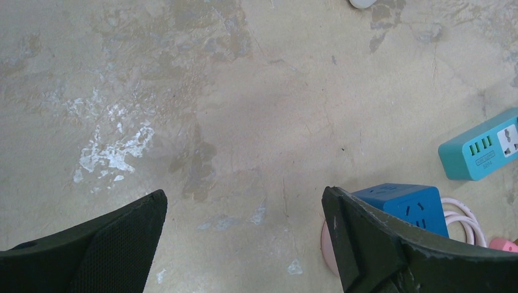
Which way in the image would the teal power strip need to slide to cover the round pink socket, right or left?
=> left
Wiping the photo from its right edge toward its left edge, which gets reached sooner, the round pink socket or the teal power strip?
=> the teal power strip
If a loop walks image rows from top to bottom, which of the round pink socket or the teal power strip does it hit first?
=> the teal power strip
